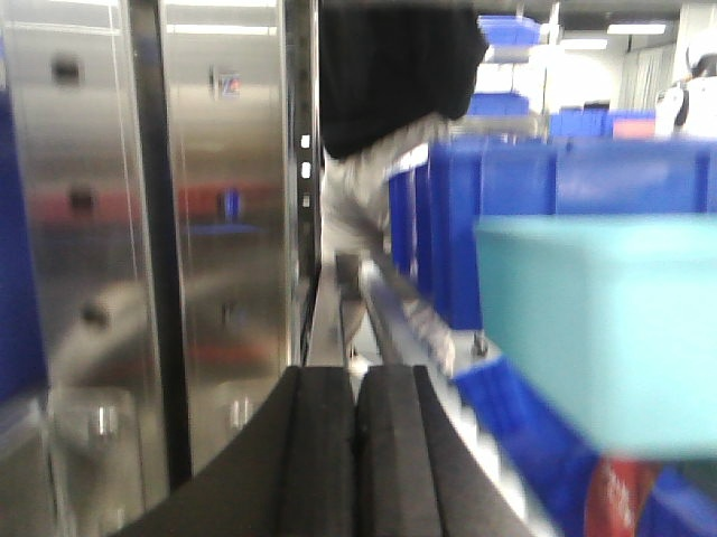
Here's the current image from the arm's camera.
Give me the range from the camera to the surface at (478, 499). 7.2 centimetres
Of the two, the surface at (607, 190) and the surface at (402, 396), which is closest to the camera? the surface at (402, 396)
Which of the surface at (257, 471) and the surface at (556, 255) is at the greater distance from the camera? the surface at (556, 255)
distance camera the surface at (483, 156) 49.7 centimetres
The surface at (607, 190) to the surface at (478, 499), how far? 51.2 centimetres
